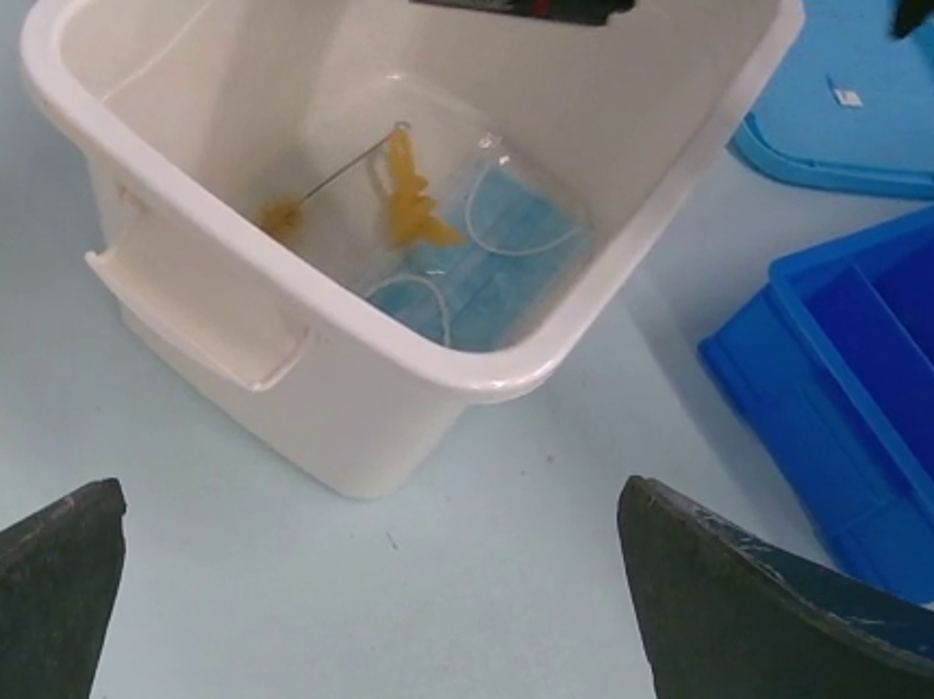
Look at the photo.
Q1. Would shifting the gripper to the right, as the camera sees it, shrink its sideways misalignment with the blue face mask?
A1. Yes

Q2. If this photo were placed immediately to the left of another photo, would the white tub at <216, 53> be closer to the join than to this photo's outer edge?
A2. No

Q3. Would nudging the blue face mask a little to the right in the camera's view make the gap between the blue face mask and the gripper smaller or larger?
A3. Larger

